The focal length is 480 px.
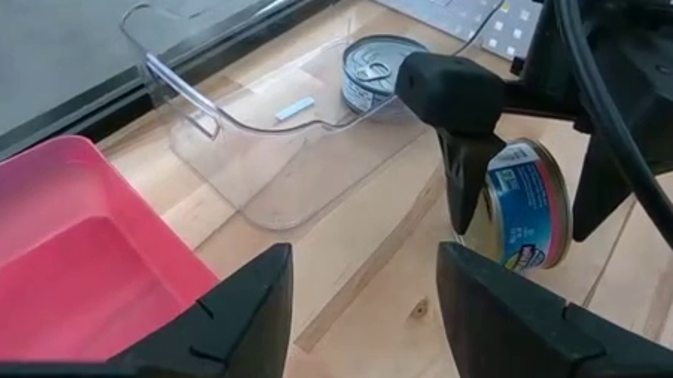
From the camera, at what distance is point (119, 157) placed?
1.218 feet

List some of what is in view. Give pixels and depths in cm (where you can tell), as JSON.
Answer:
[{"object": "can", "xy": [527, 206], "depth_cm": 27.1}, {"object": "clear container", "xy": [246, 112]}]

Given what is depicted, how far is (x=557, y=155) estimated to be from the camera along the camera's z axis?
1.340 ft

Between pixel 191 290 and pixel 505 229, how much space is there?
7.28 inches

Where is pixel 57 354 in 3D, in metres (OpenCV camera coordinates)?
(-0.160, 0.095, 0.273)

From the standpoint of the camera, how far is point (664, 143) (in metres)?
0.205

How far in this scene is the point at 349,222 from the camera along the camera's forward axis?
1.144ft

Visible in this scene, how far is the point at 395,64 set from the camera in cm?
41.8

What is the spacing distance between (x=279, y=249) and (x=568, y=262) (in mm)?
297

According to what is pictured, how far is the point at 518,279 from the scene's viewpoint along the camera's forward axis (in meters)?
0.086

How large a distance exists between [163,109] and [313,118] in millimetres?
129

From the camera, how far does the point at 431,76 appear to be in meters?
0.235

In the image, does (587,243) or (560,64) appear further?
(587,243)

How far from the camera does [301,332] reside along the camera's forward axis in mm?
293

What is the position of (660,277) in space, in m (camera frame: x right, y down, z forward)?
(0.223, 0.061, 0.337)

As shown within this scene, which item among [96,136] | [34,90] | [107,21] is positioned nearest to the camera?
[96,136]

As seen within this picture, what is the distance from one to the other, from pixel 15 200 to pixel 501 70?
0.428 m

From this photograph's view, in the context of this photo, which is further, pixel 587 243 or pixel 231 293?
pixel 587 243
